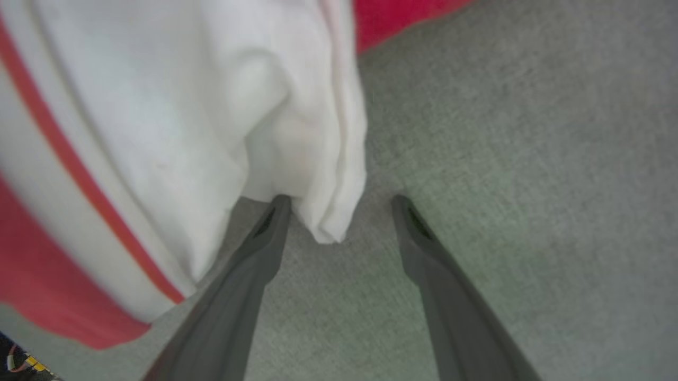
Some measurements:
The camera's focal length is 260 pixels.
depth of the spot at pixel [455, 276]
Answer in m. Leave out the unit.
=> 0.069
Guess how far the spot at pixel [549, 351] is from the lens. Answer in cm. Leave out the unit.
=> 12.5
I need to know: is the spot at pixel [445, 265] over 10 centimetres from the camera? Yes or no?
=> no
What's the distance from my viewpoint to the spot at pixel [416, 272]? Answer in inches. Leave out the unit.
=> 3.2
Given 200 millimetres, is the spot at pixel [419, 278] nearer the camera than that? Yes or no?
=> yes
